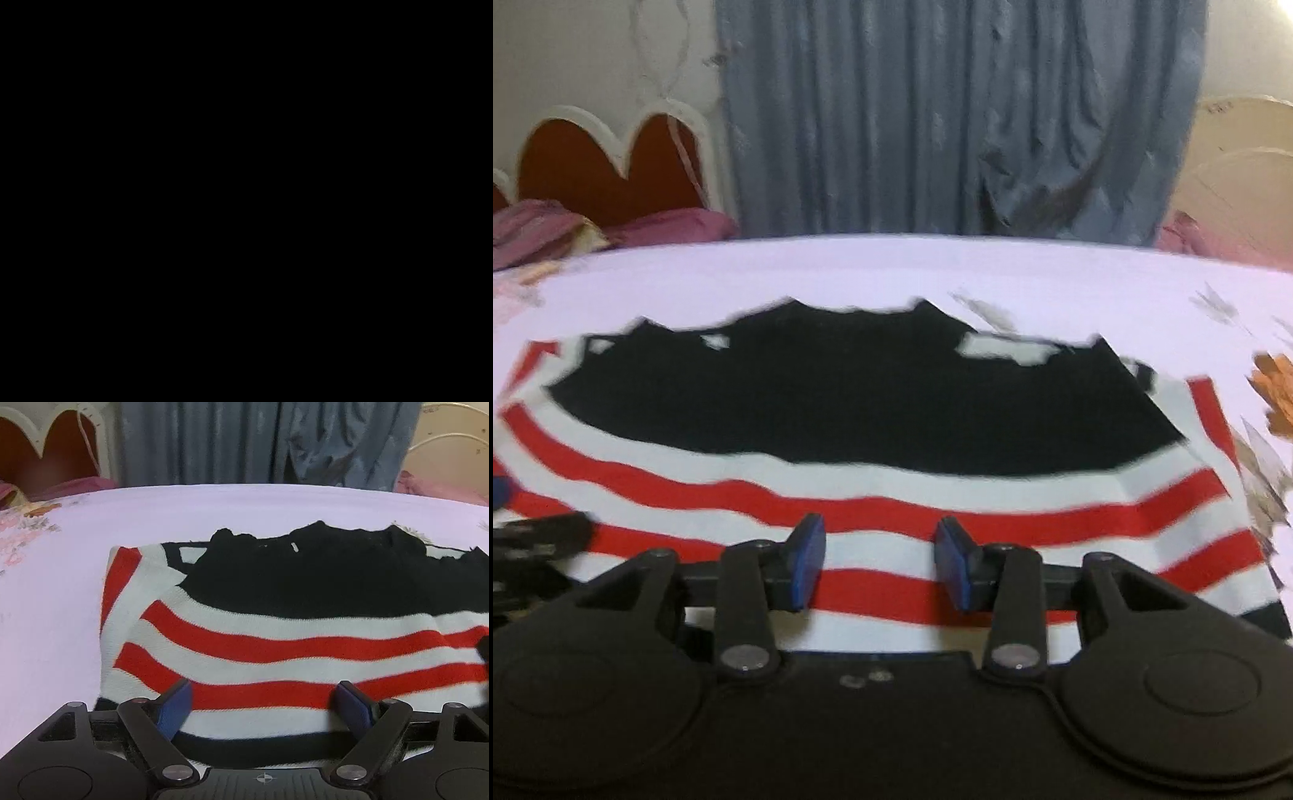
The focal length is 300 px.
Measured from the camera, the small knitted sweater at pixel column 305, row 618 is 19.4cm away.
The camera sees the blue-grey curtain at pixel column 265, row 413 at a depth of 116.4cm.
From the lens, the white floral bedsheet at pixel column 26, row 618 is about 19.5cm away.
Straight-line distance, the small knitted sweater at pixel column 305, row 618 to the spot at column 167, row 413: 131.9cm.
